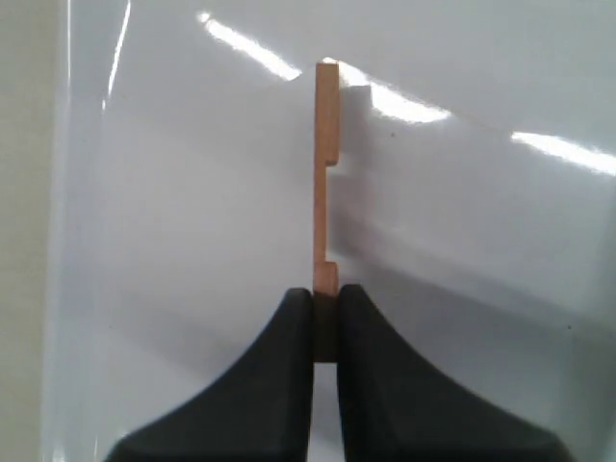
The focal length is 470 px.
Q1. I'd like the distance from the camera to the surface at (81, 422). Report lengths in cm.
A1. about 19.4 cm

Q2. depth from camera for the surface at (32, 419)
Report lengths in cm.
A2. about 20.2 cm

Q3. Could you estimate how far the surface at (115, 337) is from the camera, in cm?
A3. about 18.4 cm

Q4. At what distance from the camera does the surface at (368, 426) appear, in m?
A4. about 0.064 m

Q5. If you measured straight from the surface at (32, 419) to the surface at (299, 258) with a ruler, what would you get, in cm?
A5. about 14.1 cm

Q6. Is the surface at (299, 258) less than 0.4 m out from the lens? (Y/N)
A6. Y

